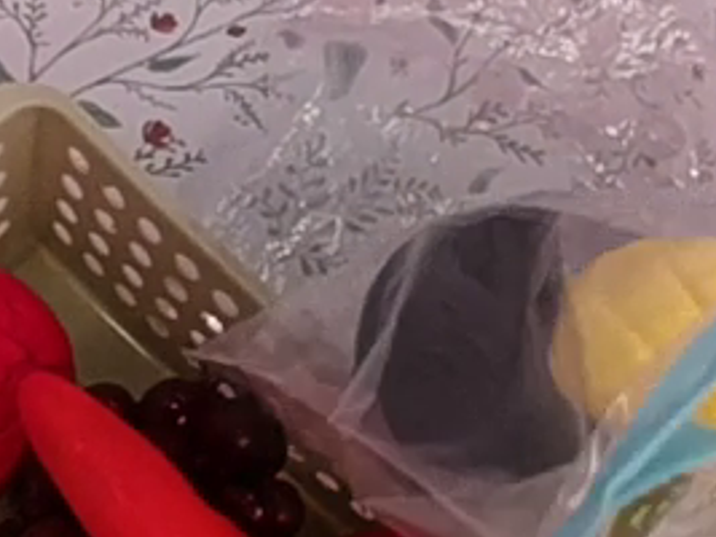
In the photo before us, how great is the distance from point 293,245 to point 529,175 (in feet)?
0.389

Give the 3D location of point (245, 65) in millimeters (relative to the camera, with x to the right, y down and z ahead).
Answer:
(-48, -83, 371)

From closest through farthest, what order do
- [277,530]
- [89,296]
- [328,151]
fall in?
1. [277,530]
2. [89,296]
3. [328,151]

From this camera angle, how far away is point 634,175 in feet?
1.385

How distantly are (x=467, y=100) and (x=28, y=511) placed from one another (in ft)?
0.859

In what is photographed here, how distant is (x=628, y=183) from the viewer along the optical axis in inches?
16.51

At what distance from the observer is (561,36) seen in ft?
1.455

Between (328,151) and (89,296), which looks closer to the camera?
(89,296)

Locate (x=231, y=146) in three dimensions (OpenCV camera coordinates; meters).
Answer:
(-0.050, -0.047, 0.355)

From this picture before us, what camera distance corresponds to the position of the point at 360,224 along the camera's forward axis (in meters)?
0.362

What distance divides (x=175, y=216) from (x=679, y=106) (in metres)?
0.313

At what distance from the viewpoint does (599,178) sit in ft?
1.360

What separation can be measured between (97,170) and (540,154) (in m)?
0.223

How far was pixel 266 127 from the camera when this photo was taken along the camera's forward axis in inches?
14.30

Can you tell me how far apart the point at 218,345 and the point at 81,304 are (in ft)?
0.262

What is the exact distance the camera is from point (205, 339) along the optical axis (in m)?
0.276

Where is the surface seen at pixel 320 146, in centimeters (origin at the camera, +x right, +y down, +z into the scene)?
(-1.6, -4.9, 36.9)

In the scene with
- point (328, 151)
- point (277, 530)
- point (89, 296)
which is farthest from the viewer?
point (328, 151)

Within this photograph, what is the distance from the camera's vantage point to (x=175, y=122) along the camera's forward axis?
35.1 cm

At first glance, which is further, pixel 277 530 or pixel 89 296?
pixel 89 296

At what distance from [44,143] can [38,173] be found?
16mm

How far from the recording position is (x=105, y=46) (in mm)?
353
